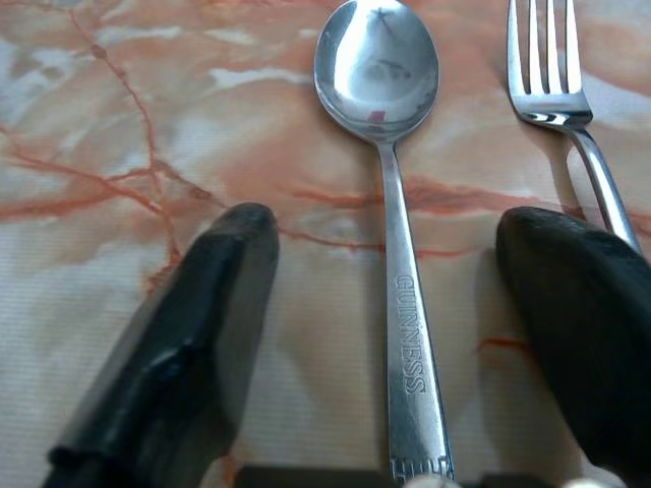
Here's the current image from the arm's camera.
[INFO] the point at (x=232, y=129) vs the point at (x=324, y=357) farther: the point at (x=232, y=129)
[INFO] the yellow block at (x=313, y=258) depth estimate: not in view
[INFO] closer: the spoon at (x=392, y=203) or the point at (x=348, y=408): the point at (x=348, y=408)
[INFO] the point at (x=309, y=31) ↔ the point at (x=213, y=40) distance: 4.1cm
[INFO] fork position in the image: (x=566, y=102)
